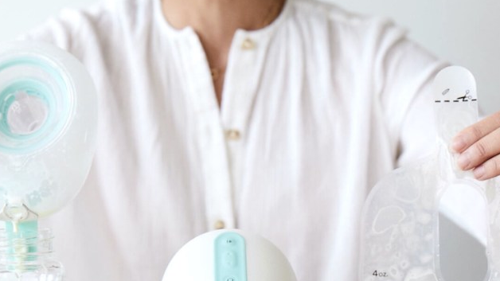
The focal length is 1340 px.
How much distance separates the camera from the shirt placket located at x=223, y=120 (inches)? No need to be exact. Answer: 47 inches
